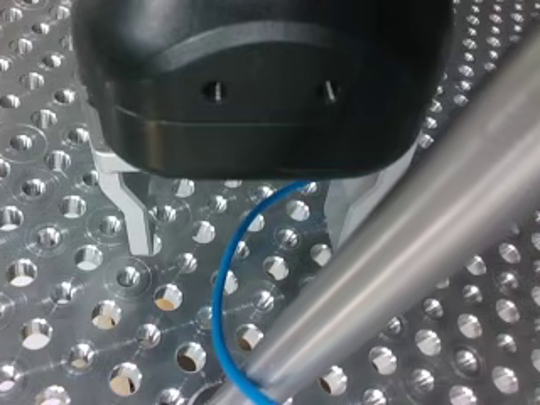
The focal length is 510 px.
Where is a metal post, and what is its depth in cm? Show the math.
Position in the image: (481, 179)
Opposite edges: (396, 190), (469, 254)
Apparent size = √((469 - 396)² + (254 - 190)²) = 97 px
True size ≈ 1.0 cm
Distance from the camera = focal length · true size / apparent size = 510 · 1.0 / 97 = 5.3 cm
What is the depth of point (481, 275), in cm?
19.7
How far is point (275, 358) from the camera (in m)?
0.091
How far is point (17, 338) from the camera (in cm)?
14.4
